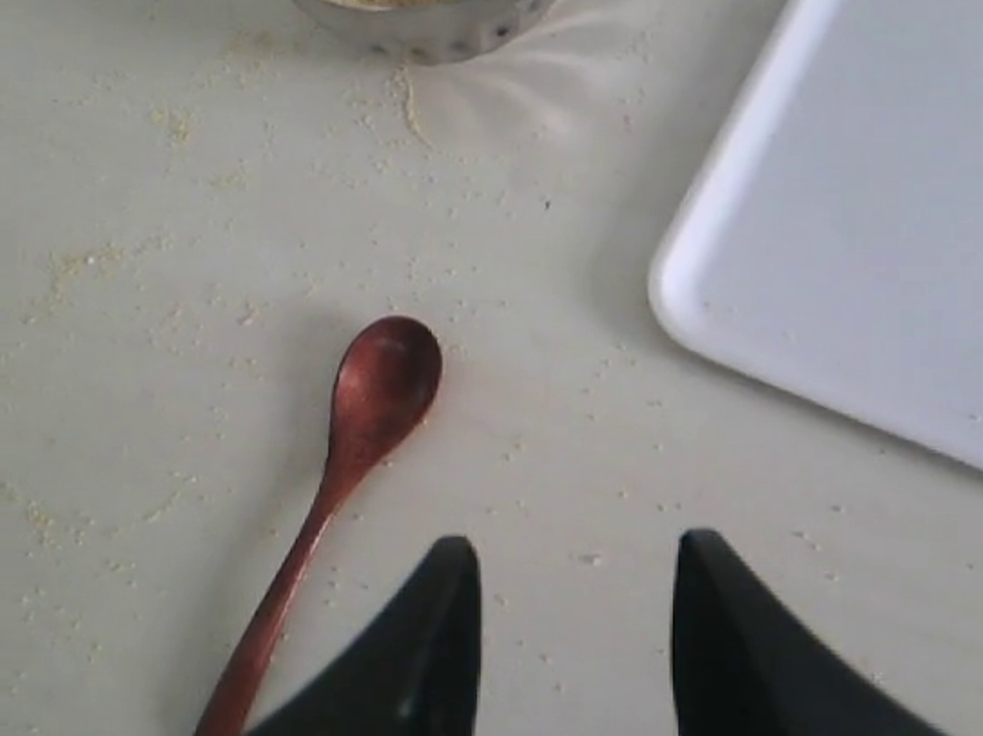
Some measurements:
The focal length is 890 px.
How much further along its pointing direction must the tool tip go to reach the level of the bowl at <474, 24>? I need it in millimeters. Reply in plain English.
Projected onto the approach axis, the distance from the fingertips to the bowl at <474, 24> comes to 275 mm.

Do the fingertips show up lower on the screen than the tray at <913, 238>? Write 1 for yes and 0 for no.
1.

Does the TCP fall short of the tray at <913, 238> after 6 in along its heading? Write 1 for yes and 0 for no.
1

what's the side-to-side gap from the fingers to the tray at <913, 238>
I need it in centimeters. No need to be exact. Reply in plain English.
In the left-right direction, the tray at <913, 238> is displaced from the claw by 13 cm to the right.

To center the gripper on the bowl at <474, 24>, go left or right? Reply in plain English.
In the photo, the bowl at <474, 24> is found to the left of the gripper.

